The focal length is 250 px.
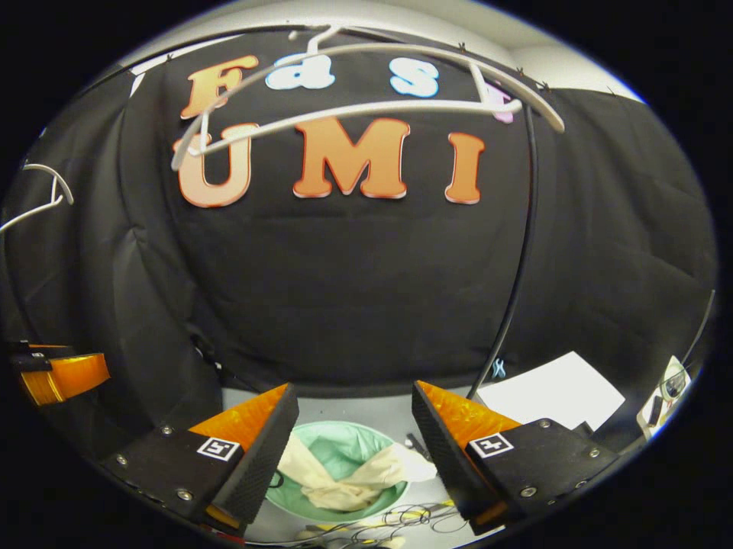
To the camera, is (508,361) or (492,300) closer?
(492,300)

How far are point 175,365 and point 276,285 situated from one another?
2.005ft

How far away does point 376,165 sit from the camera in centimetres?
68.5

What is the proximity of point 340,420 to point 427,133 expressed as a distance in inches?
55.07

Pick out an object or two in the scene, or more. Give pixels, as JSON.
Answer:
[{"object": "bare white hanger", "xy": [364, 99]}, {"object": "round green hamper", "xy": [334, 446]}, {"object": "cream garment", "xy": [341, 479]}, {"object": "black cable", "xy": [526, 244]}]

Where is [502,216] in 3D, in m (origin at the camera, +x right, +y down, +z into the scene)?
(0.538, -0.259, 0.830)

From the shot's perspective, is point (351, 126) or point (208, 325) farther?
point (208, 325)

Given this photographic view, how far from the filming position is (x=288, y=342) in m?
0.922

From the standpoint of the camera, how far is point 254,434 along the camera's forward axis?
75mm

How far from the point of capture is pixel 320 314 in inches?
34.83

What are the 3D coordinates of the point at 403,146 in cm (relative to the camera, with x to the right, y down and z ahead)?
(12.4, -46.5, 67.0)

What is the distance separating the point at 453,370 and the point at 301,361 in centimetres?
80.2

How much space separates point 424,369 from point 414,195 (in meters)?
0.923

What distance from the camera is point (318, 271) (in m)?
0.811

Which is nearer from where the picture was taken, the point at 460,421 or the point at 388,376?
the point at 460,421

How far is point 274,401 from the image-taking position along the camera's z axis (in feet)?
0.365

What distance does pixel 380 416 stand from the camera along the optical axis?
1.008 metres

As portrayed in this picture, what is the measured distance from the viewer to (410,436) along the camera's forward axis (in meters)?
0.887
